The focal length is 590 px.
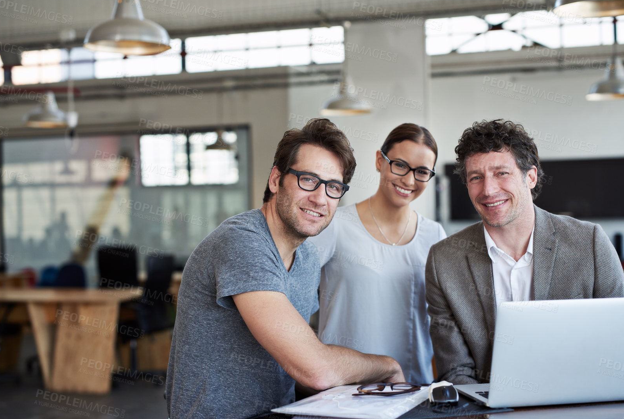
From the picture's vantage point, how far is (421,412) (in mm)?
1517

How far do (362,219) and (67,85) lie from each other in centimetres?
985

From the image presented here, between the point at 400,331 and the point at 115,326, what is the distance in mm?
4004

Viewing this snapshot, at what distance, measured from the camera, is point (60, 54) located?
11.0m

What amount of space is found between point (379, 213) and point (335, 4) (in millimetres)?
6909

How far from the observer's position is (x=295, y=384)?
2.01 metres

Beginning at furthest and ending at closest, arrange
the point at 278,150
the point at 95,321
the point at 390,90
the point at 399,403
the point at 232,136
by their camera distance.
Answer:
the point at 232,136 > the point at 390,90 > the point at 95,321 > the point at 278,150 > the point at 399,403

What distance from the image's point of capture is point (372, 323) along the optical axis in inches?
92.6

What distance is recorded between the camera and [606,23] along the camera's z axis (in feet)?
30.2

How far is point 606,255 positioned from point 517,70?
8.25m

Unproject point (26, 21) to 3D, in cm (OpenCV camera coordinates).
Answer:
(-484, -318, 1006)

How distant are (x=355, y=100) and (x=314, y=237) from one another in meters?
3.92

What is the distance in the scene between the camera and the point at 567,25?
9.34 meters

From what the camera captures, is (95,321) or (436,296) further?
(95,321)

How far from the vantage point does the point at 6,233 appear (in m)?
11.0

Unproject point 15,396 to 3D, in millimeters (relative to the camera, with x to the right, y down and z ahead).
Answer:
(-2783, 1758, 5530)

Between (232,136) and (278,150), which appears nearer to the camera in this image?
(278,150)

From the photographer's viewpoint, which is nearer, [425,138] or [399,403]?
[399,403]

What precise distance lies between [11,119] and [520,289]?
1138 centimetres

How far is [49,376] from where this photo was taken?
19.0 ft

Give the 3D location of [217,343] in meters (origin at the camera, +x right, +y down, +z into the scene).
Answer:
(-0.27, 0.39, 1.72)

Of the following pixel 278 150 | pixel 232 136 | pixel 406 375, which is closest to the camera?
pixel 278 150

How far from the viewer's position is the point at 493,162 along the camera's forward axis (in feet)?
6.45
